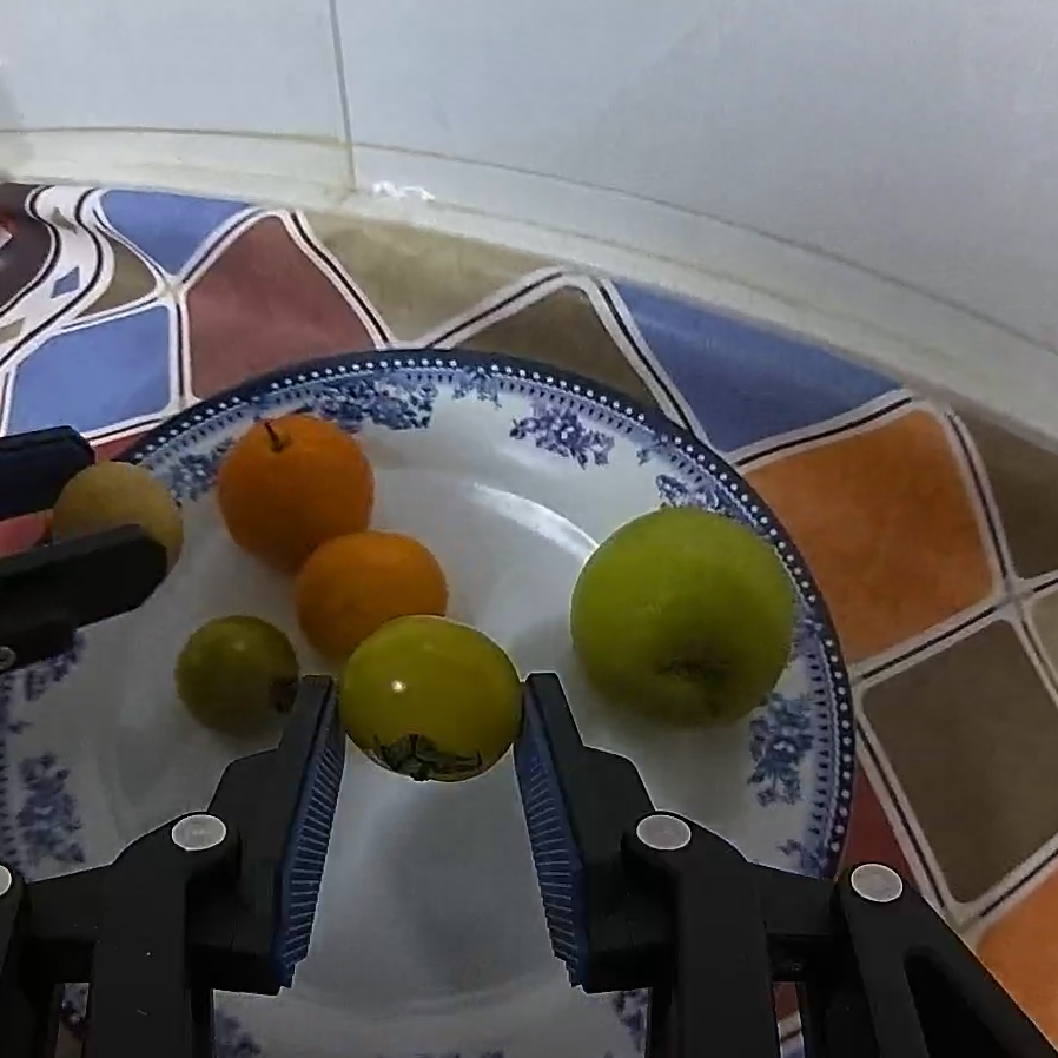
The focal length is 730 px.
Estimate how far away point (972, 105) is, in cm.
12.6
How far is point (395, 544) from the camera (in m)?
0.165
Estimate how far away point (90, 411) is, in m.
0.241
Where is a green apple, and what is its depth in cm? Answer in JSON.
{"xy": [683, 612], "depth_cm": 13.5}
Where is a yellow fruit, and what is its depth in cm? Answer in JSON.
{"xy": [428, 690], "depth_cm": 10.8}
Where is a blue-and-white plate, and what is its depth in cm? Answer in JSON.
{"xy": [434, 1037], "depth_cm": 11.6}
